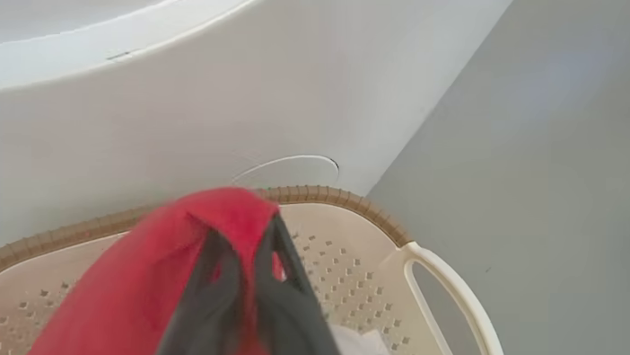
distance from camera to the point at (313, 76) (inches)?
The camera is 9.6 inches from the point at (313, 76).
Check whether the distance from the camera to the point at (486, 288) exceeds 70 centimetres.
No.
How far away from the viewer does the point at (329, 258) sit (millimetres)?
Roughly 311 millimetres.
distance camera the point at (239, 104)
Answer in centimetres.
Around 23.8 centimetres.
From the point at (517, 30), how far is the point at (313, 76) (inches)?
My estimate is 23.3 inches.
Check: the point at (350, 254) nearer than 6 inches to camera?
No.
